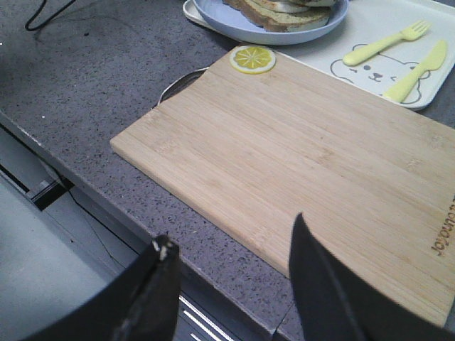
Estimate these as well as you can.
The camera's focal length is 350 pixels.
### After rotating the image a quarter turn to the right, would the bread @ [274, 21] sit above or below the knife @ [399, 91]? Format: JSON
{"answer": "above"}

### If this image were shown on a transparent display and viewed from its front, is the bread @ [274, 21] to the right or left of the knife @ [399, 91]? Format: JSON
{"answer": "left"}

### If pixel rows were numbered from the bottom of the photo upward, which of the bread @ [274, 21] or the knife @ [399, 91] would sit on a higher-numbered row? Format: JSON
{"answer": "the bread"}

